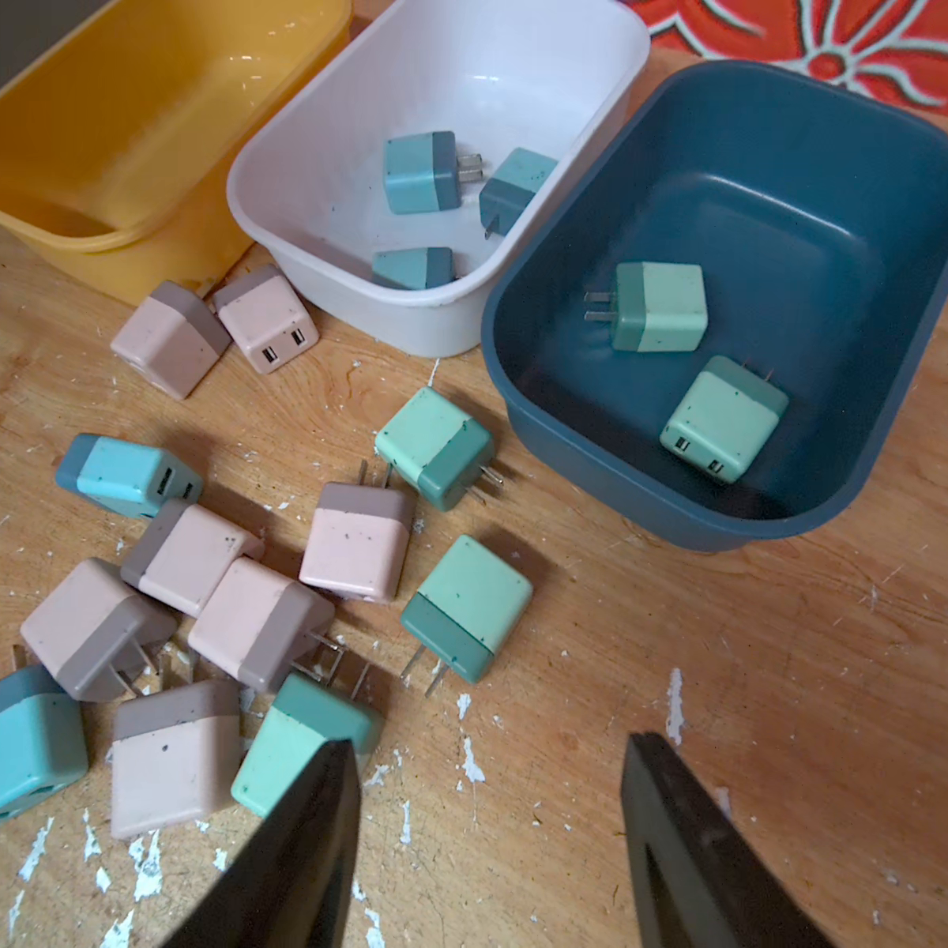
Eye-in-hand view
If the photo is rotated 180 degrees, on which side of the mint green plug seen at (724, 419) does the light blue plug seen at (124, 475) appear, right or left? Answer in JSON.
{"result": "right"}
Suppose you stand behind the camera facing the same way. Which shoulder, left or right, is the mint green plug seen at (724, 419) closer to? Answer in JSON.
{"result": "right"}
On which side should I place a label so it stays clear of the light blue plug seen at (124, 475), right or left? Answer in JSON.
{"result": "right"}
